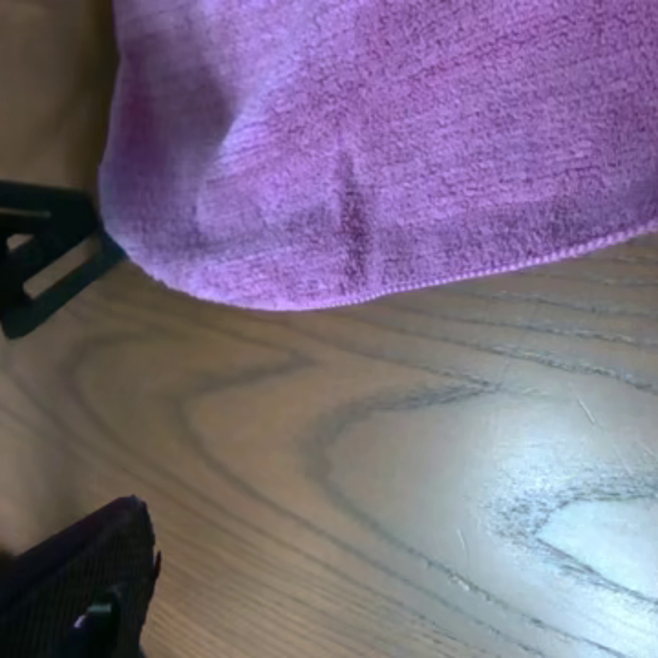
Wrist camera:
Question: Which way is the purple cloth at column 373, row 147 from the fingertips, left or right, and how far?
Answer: left: 1.0 cm

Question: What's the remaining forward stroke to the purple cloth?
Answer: ~15.0 cm

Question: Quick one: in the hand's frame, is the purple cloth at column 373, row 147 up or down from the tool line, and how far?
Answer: up: 4.1 cm

